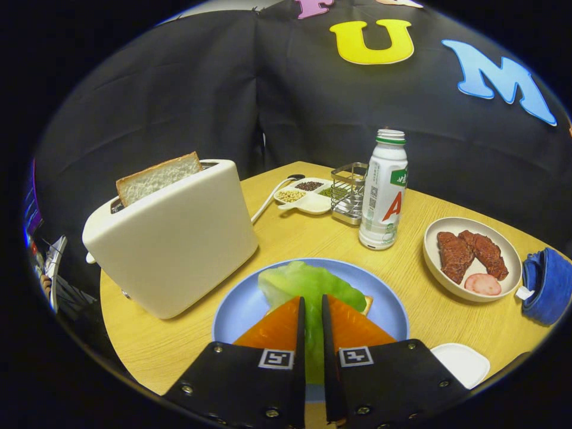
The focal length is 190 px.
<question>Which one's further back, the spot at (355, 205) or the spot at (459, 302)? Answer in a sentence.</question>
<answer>The spot at (355, 205) is deeper.</answer>
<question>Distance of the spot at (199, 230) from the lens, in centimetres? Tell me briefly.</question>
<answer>Estimated at 20.0 centimeters.</answer>
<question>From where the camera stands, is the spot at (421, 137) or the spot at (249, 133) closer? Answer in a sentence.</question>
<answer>It's the spot at (421, 137).</answer>
